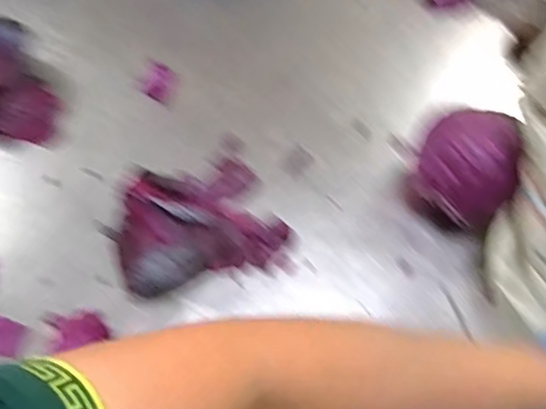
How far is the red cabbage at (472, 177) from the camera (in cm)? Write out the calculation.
Opposite edges: (464, 108), (464, 231)
Real span ≈ 12.8 cm
Span in pixels = 231 - 108 = 123 px
Focal length ≈ 560 px
Distance = focal length × real span / span in pixels = 560 × 12.8 / 123 = 58.3 cm
